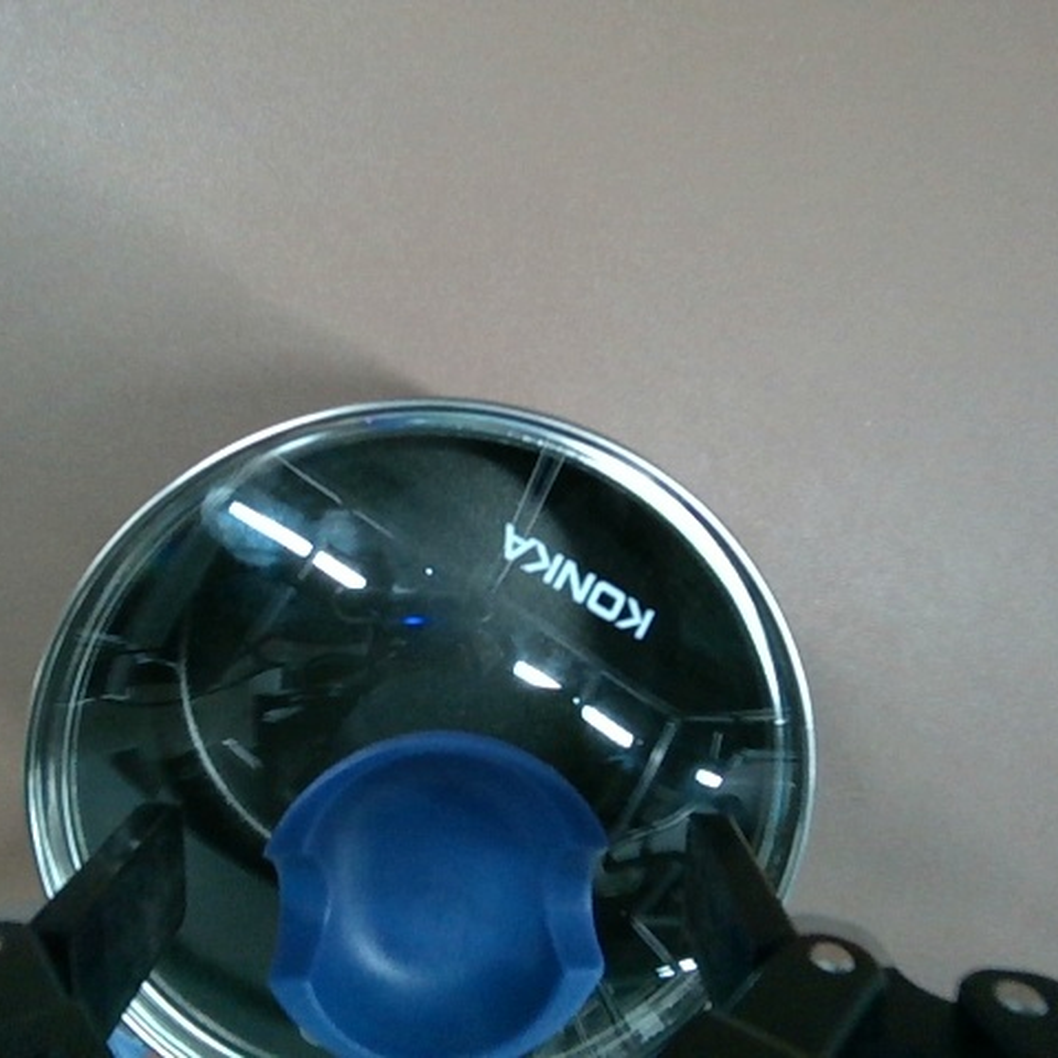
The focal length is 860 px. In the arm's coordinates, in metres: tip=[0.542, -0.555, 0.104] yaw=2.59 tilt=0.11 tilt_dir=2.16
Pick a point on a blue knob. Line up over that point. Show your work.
Blue knob: pixel (437, 926)
Spot straight below the gripper: (436, 861)
Offset right in the picture ≈ -0.001 m
Offset up in the picture ≈ 0.001 m
Picture right, in the arm's axes = (cos(yaw), sin(yaw)) = (cos(2.59), sin(2.59)) = (-0.852, 0.524)
Picture up, in the arm's axes = (-sin(yaw), cos(yaw)) = (-0.524, -0.852)
Move = offset right × picture right + offset up × picture up = -0.001 × (-0.852, 0.524) + 0.001 × (-0.524, -0.852) = (0.000, -0.001) m
New position = tip + move = (0.542, -0.555) + (0.000, -0.001) = (0.542, -0.556) m
Distance to move = √(0.000² + (-0.001)²) = 0.001 m
Lined up already (within 0.02 m)? 0.001 < 0.02, so yes
